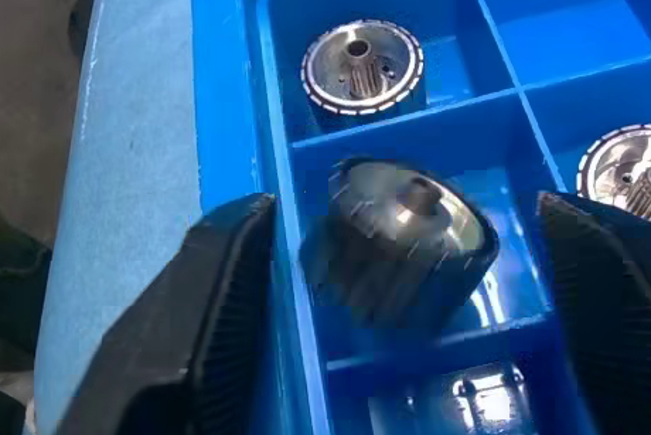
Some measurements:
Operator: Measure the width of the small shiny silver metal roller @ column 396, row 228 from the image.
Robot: About 29 mm, judging by the image.
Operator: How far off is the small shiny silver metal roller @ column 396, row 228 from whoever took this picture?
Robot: Around 90 mm.
